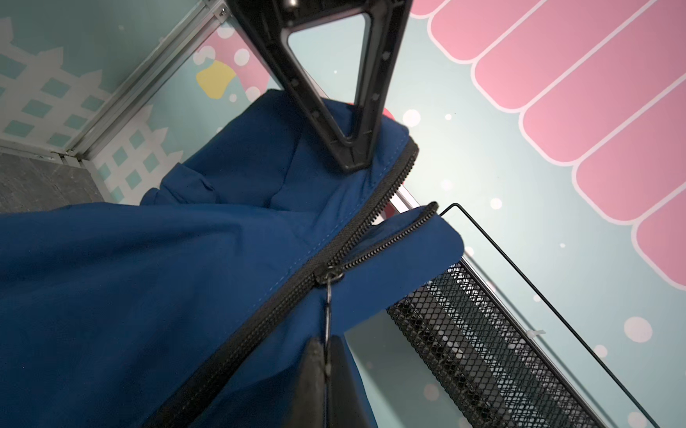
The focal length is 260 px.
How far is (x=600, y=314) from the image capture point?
0.406m

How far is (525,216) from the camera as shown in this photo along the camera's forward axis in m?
0.428

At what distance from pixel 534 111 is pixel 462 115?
0.106m

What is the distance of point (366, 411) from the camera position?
70mm

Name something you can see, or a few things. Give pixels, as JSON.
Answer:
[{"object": "zip", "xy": [240, 339]}]

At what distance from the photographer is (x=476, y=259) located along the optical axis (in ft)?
1.416

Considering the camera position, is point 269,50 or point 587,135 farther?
point 587,135

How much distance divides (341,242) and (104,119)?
25.08 inches

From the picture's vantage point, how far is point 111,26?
0.400 meters

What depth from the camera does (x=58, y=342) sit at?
0.092 meters

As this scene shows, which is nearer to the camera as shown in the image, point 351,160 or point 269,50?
point 269,50

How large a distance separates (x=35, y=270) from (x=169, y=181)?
0.231ft

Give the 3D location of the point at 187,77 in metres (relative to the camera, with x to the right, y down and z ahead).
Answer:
(-0.314, -0.256, 0.501)

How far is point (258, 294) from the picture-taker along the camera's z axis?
10.7 centimetres

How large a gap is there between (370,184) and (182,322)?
0.324 feet

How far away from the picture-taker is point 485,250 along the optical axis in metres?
0.431

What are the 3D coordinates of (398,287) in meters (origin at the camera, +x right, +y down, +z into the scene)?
(0.024, 0.030, 0.117)

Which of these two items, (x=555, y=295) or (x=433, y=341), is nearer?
(x=433, y=341)
